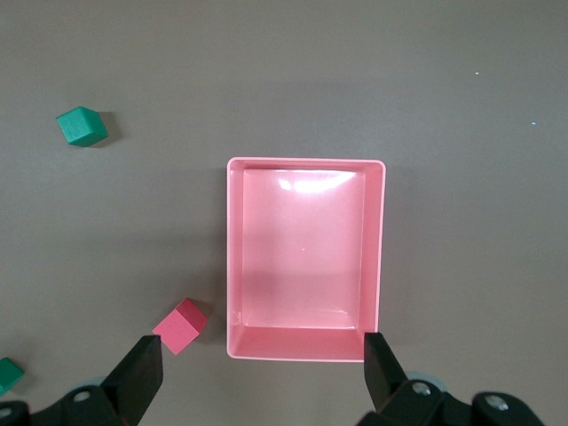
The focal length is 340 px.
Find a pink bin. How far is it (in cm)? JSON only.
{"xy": [304, 216], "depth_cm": 62.5}
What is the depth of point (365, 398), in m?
0.659
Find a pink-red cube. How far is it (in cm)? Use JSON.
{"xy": [184, 323], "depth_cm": 58.9}
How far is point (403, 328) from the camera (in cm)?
64.2
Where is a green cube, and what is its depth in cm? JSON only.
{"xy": [82, 124], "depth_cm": 56.8}
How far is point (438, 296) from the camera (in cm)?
63.4
